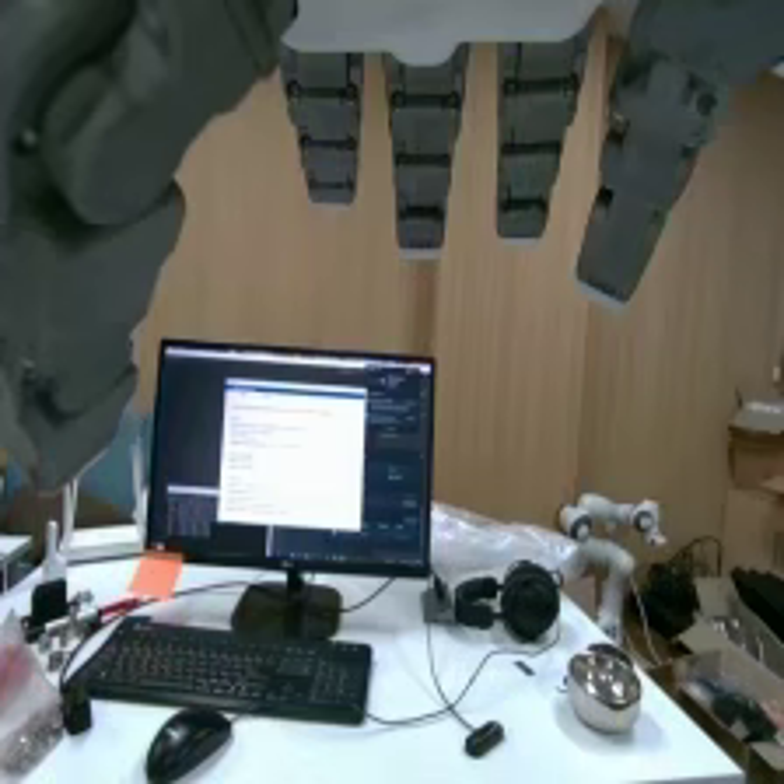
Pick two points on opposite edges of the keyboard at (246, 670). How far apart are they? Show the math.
True size ≈ 44.6 cm
Edges: (87, 657), (370, 681)
Size in pixels = √((370 − 87)² + (681 − 657)²) = 284 px
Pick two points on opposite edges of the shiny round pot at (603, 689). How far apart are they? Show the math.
True size ≈ 10.6 cm
Edges: (568, 689), (638, 689)
Size in pixels = 638 − 568 = 70 px
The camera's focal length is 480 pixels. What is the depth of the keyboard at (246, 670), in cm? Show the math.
Distance = focal length × true size / size in pixels = 480 × 44.6 / 284 = 75.4 cm
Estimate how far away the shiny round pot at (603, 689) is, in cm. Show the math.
Distance = focal length × true size / size in pixels = 480 × 10.6 / 70 = 72.7 cm
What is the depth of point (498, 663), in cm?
84.8
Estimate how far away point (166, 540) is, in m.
0.899
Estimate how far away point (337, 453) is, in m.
0.931
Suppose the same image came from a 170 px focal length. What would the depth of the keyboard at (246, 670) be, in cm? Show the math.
Distance = focal length × true size / size in pixels = 170 × 44.6 / 284 = 26.7 cm
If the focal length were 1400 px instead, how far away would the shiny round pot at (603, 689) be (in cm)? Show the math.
Distance = focal length × true size / size in pixels = 1400 × 10.6 / 70 = 212.0 cm
